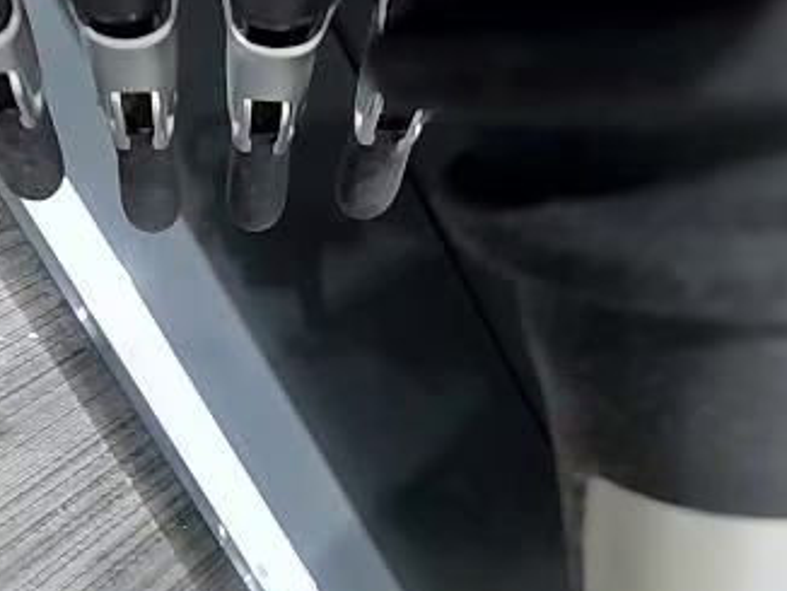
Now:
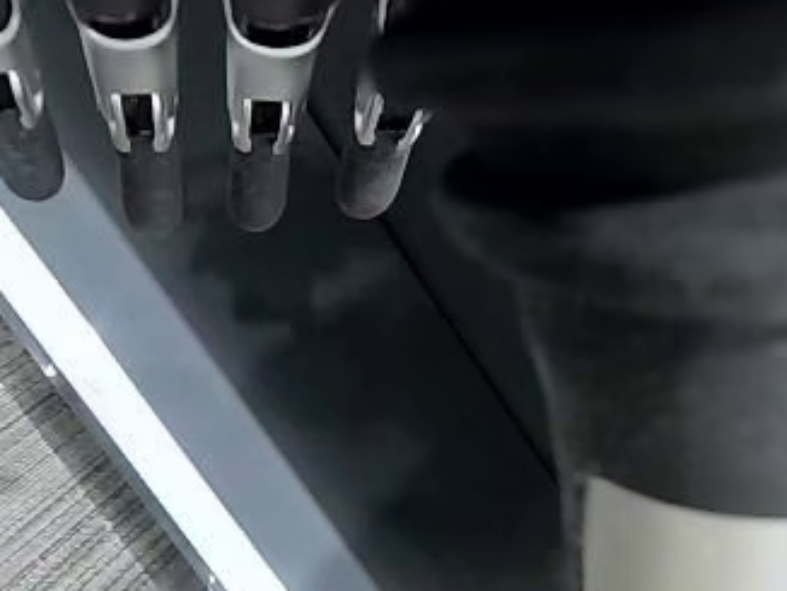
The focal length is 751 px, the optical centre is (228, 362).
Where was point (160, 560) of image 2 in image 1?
[176, 519]
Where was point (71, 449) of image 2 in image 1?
[98, 405]
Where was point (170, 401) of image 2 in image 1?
[204, 367]
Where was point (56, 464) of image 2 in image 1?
[83, 417]
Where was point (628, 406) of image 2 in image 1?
on the gripper
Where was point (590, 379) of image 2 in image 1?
on the gripper
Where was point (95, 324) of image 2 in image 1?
[138, 285]
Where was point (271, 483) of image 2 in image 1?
[295, 455]
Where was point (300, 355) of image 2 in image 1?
[334, 333]
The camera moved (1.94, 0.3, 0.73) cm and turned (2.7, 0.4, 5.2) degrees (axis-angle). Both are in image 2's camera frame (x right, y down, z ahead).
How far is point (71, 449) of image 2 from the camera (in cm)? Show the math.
In image 1: (98, 405)
Lens distortion: small
With the camera's turn undone = (98, 405) rotated by (-2.7, -0.4, -5.2) degrees = (98, 453)
Shift in x = 98 − 71 = 27 px
Pixels from centre = 98 − 228 = -130 px
Depth = (focal length × move right − pixels from centre × move ahead) ÷ shift = (751 × 1.94 − (-130) × 0.73) ÷ 27 = (1456.94 − (-94.9)) ÷ 27 = 1551.84 ÷ 27 = 57.5 cm
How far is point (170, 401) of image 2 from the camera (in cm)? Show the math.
In image 1: (204, 367)
Lens distortion: small
With the camera's turn undone = (204, 367) rotated by (-2.7, -0.4, -5.2) degrees = (201, 405)
Shift in x = 201 − 170 = 31 px
Pixels from centre = 201 − 228 = -27 px
Depth = (focal length × move right − pixels from centre × move ahead) ÷ shift = (751 × 1.94 − (-27) × 0.73) ÷ 31 = (1456.94 − (-19.71)) ÷ 31 = 1476.65 ÷ 31 = 47.6 cm
